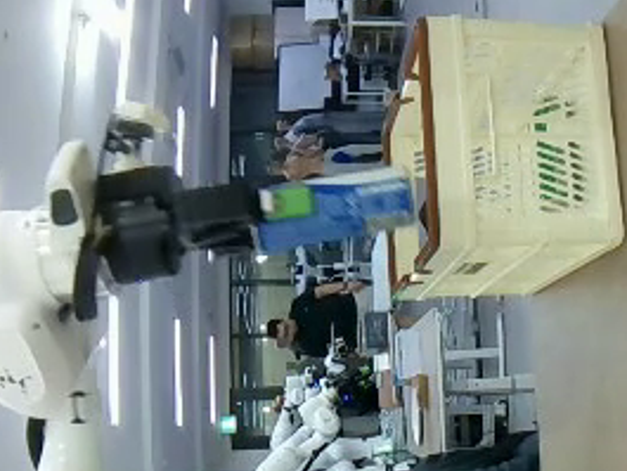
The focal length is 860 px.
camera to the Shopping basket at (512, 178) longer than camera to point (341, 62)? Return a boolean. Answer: False
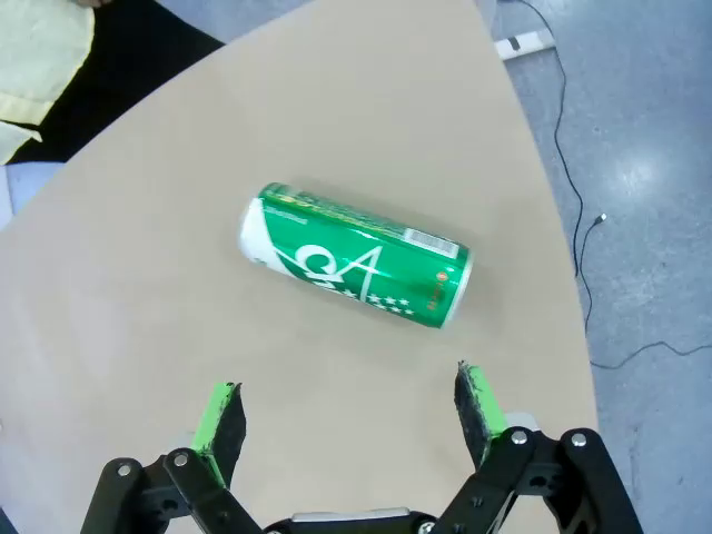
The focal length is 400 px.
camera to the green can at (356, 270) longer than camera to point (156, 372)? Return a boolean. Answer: False
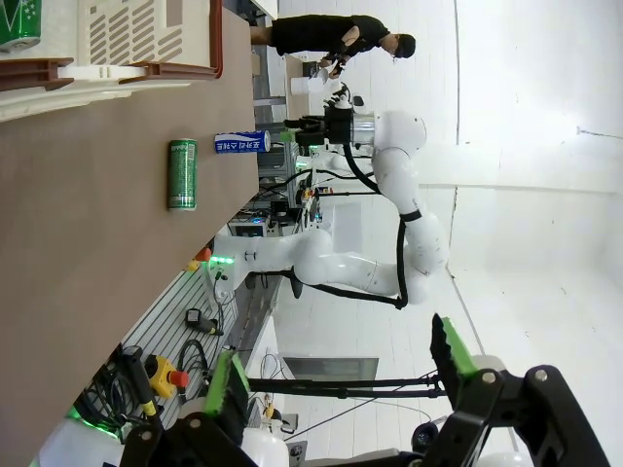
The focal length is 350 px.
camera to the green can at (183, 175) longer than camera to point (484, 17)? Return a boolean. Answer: False
